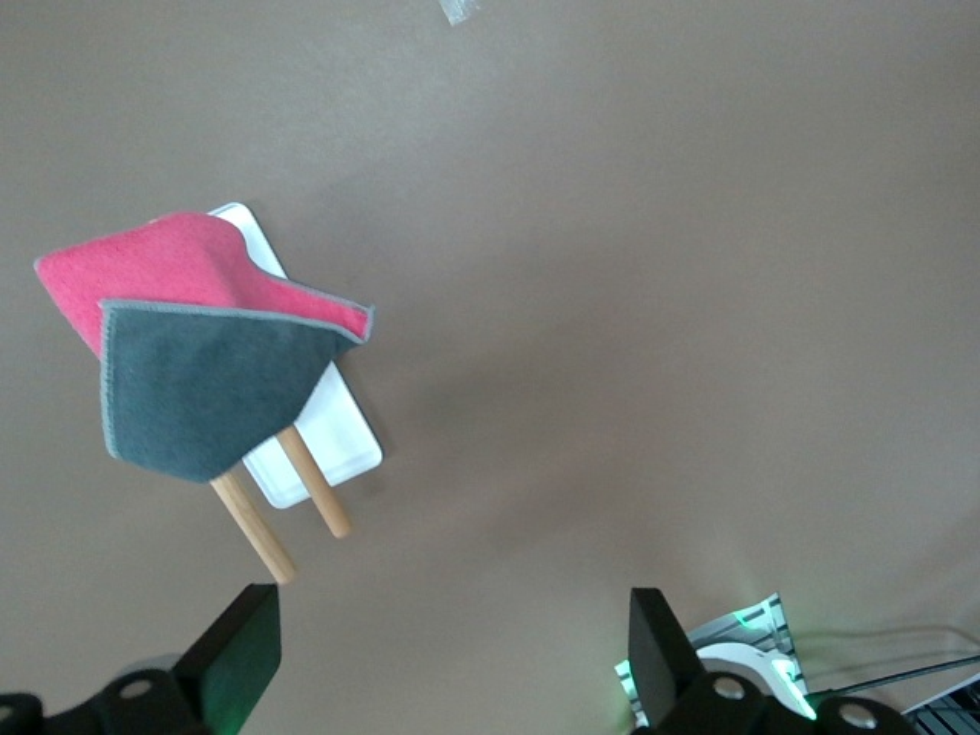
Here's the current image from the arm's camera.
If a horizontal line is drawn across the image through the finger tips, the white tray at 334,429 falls above it.
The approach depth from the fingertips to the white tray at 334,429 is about 34.4 centimeters.
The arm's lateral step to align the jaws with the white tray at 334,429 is 12.8 centimeters to the left.
